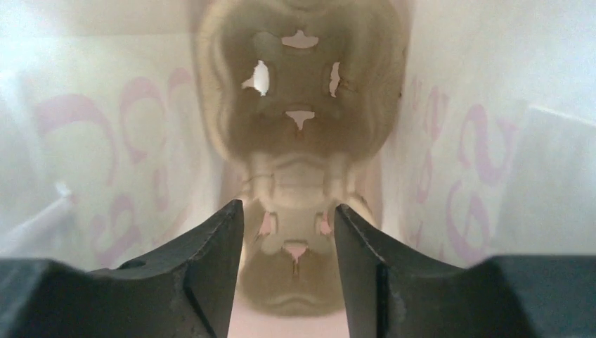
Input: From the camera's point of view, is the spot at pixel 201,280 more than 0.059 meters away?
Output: yes
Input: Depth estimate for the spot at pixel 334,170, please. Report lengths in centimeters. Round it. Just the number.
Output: 15
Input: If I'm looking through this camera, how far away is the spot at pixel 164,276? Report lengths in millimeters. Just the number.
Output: 61
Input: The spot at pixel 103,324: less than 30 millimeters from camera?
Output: no
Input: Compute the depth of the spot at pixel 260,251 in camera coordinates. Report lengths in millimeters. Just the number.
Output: 158
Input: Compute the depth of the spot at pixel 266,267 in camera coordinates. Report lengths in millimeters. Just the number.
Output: 157
